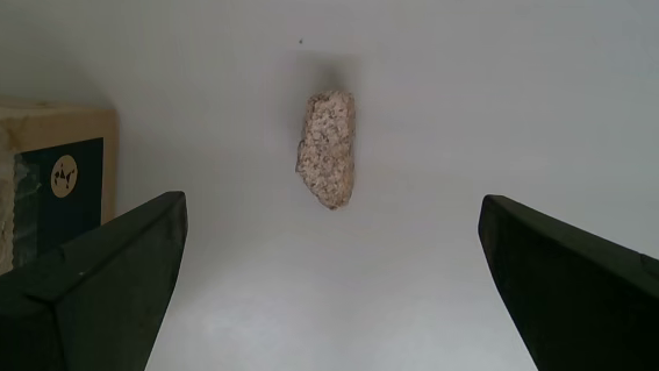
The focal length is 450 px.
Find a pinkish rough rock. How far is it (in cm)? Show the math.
Location: (327, 145)
Edge pixels: (324, 205), (327, 92)
Size in pixels = sqrt((327 - 324)^2 + (205 - 92)^2) = 113 px
Physical size: about 6.2 cm
Distance = focal length * physical size / size in pixels = 450 * 6.2 / 113 = 24.7 cm
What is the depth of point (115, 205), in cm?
28.7
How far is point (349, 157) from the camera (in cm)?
25.1
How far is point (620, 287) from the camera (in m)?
0.066
